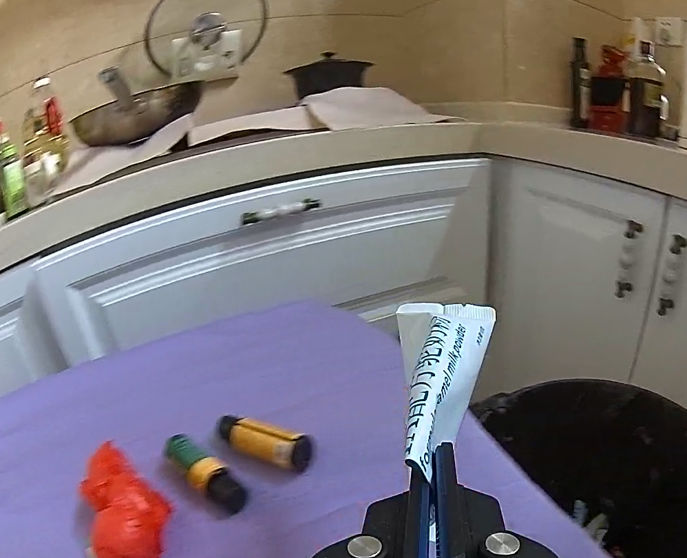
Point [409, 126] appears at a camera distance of 68.6 cm.
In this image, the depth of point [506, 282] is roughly 80.2 cm.
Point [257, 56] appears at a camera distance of 106.4 cm.
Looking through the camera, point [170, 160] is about 59.1 cm away.
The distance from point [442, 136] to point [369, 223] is 21.0 cm.
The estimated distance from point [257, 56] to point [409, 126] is 64.5 cm.
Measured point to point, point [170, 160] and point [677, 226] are 71.8 cm apart.
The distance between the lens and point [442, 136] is 71.0 cm.
